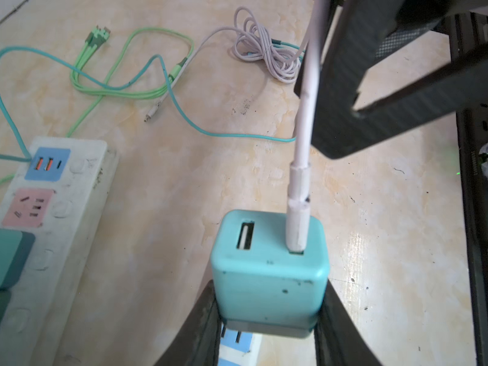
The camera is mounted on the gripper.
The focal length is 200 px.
width check, the teal plug seen at (269,282) vs 0.02 meters: is it wider

yes

Between the long power strip seen at (54,201) and the teal plug seen at (269,282), which is further from where the shot was taken? Reply in plain English.

The long power strip is further away.

How far is it from the long power strip seen at (54,201) over to the teal plug seen at (269,282)? Reply in plain English.

0.241 meters

